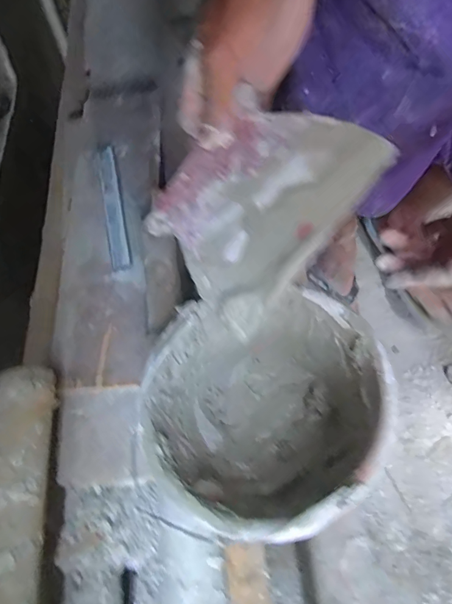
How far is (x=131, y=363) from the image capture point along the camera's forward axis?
2.049 ft

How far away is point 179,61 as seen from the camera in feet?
3.56

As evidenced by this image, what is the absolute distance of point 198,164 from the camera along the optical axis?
336 mm

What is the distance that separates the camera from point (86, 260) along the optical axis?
0.73 metres

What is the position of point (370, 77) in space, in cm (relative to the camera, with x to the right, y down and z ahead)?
(13.9, -21.6, 39.3)

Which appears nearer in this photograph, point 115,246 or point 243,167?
point 243,167

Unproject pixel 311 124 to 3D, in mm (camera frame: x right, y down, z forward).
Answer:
(62, -128, 296)

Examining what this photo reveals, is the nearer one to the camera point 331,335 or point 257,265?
point 257,265

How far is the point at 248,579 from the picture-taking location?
45.4 centimetres

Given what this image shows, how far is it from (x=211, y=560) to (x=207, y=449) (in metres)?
0.12

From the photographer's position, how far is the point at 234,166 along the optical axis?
321 mm

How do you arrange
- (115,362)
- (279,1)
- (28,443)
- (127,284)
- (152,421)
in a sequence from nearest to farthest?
1. (279,1)
2. (152,421)
3. (28,443)
4. (115,362)
5. (127,284)

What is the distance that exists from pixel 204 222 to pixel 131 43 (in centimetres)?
110.6

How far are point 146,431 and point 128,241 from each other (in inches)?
16.57

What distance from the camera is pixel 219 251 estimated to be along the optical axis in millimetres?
323

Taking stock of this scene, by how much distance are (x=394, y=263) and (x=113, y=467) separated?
46.4 cm

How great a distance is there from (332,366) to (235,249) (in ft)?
0.77

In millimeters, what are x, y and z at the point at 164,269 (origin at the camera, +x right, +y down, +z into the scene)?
(-95, -50, 627)

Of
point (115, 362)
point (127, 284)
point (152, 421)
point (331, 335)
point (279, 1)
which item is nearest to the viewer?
point (279, 1)

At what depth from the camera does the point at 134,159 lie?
32.66 inches

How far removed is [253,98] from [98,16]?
1.25m

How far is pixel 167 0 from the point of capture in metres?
1.25

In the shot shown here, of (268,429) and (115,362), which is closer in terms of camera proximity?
(268,429)
